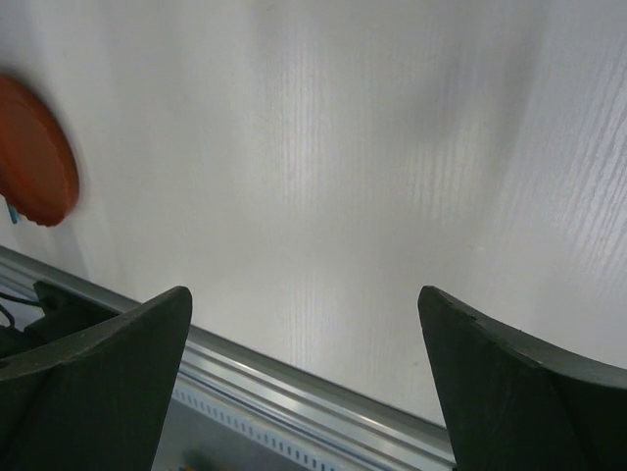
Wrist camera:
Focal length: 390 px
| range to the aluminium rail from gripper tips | 11 in |
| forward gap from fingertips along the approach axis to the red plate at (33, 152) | 11 in |
